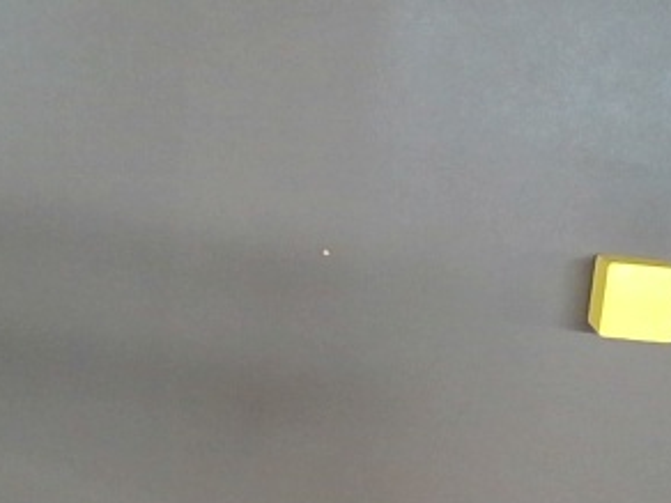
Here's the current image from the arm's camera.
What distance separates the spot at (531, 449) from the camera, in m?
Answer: The spot at (531, 449) sits about 0.629 m away.
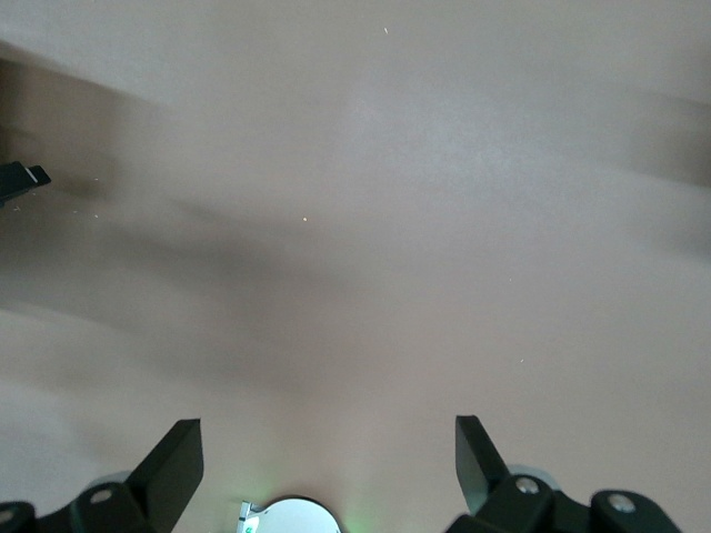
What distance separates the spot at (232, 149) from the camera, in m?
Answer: The spot at (232, 149) sits about 0.608 m away.
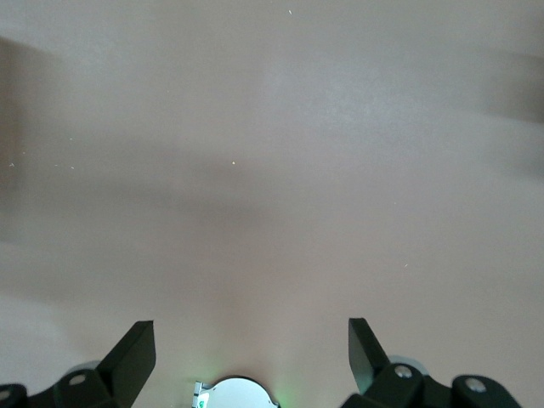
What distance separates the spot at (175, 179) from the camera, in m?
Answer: The spot at (175, 179) sits about 0.628 m away.
